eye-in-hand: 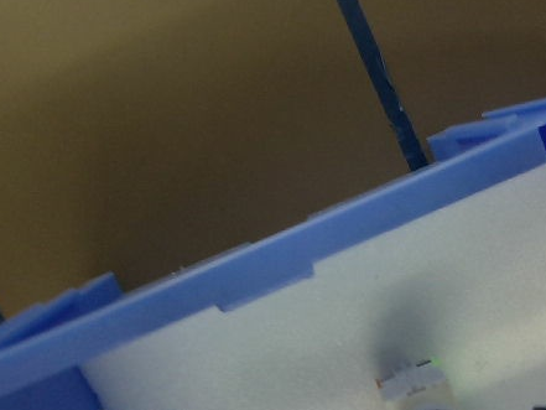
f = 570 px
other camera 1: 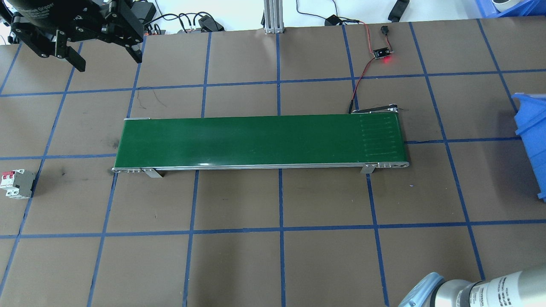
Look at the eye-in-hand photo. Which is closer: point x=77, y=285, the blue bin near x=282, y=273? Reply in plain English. Of point x=77, y=285 and the blue bin near x=282, y=273, nearest the camera position is the blue bin near x=282, y=273.
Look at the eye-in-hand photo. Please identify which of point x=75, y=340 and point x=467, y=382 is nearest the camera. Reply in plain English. Of the two, point x=75, y=340 and point x=467, y=382, the one nearest the camera is point x=75, y=340.
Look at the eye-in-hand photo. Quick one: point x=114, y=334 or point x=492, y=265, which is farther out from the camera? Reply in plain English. Ranking point x=492, y=265 and point x=114, y=334 by depth, the farther comes out as point x=492, y=265.
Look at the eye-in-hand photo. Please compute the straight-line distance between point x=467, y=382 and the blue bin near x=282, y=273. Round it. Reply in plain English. The real-world distance between point x=467, y=382 and the blue bin near x=282, y=273 is approximately 18 centimetres.
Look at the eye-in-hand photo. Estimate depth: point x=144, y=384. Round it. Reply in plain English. Along the camera's viewing axis, point x=144, y=384 is 31 centimetres out.
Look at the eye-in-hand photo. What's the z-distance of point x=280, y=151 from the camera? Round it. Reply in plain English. The range from the camera to point x=280, y=151 is 30 centimetres.
